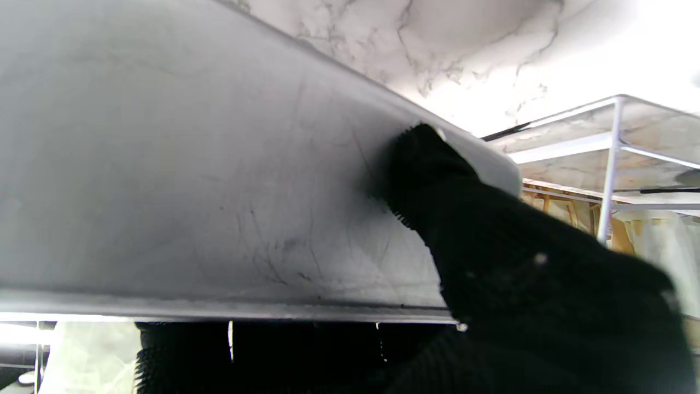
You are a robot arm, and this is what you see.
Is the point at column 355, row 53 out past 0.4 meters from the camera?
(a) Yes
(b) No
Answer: (b) No
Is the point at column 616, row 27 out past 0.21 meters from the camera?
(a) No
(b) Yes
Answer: (a) No
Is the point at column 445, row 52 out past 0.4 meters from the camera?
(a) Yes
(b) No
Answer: (b) No
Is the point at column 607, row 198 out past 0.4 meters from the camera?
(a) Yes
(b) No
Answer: (b) No
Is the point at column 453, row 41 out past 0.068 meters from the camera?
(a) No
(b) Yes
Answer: (b) Yes
